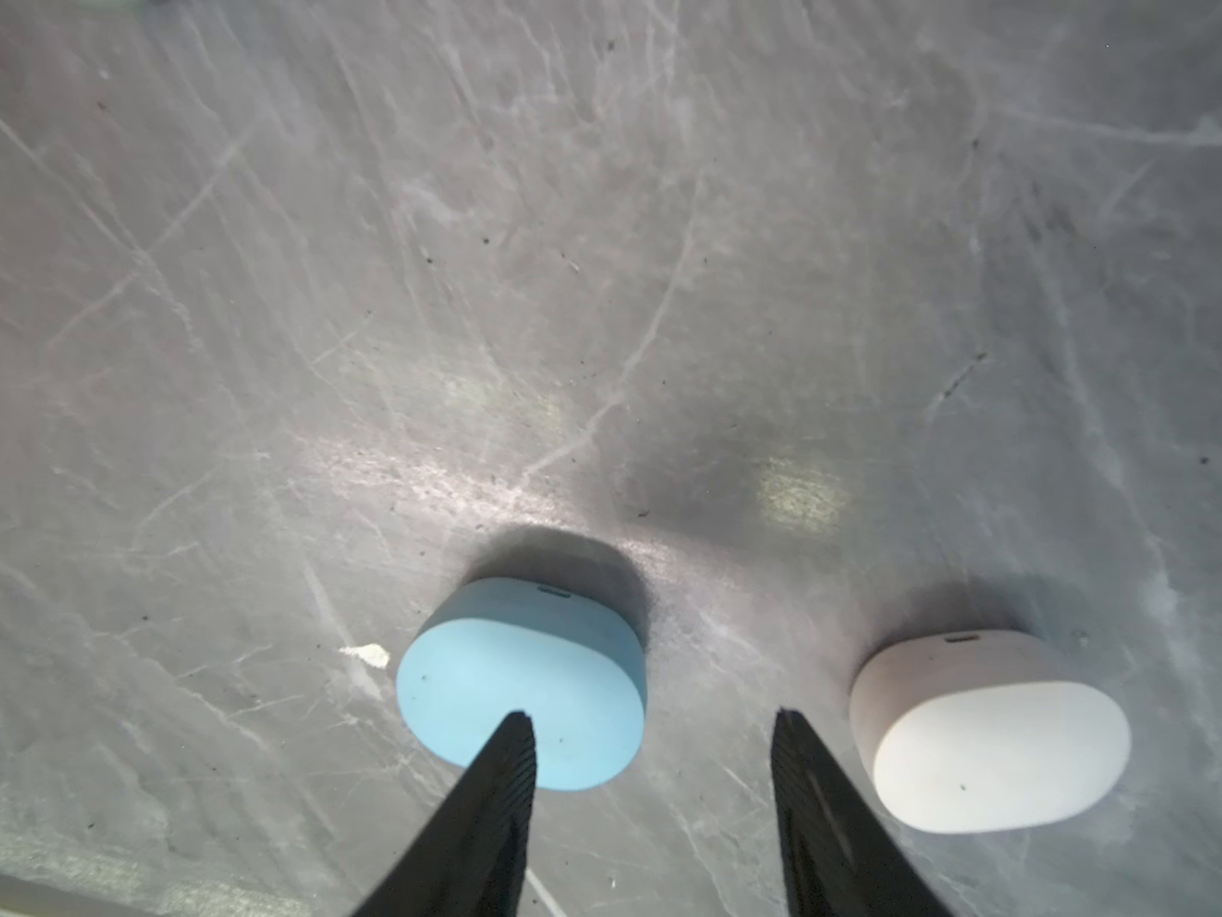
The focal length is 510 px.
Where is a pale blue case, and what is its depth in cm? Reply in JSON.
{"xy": [508, 659], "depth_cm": 11.8}
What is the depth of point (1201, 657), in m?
0.14
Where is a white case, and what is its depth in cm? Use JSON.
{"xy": [991, 738], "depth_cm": 11.8}
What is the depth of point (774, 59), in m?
0.11
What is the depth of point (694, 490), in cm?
13.1
